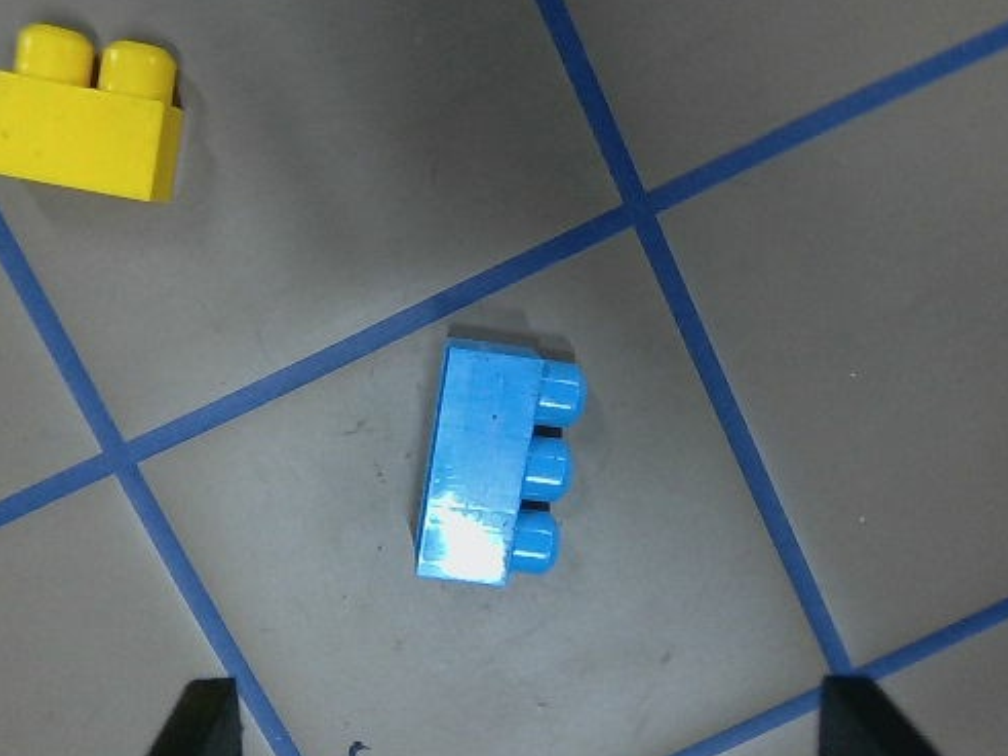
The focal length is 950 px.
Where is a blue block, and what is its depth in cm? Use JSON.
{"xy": [499, 391], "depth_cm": 37.1}
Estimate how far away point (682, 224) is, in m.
0.397
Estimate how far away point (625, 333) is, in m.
0.404
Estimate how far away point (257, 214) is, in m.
0.388
